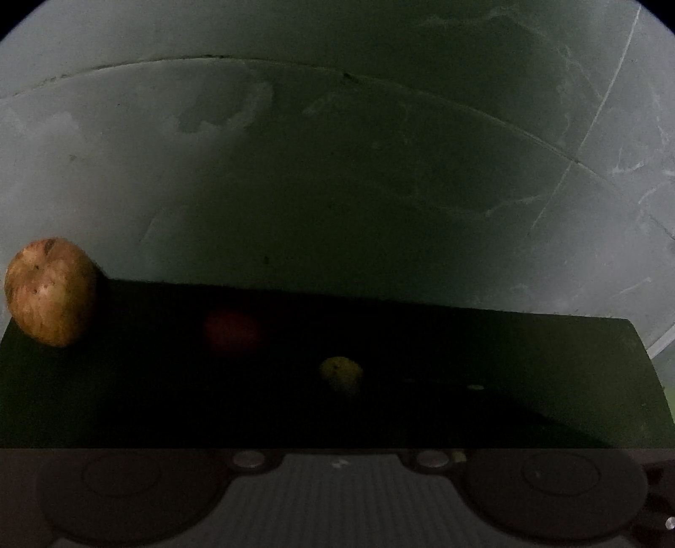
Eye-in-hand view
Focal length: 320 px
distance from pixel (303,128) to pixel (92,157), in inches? approximately 5.0 in
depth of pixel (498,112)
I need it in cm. approximately 13.5 cm
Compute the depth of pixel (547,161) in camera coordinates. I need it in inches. approximately 6.2 in
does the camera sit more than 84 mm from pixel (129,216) yes
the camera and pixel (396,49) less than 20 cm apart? yes
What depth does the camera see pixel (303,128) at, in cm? approximately 14.0 cm
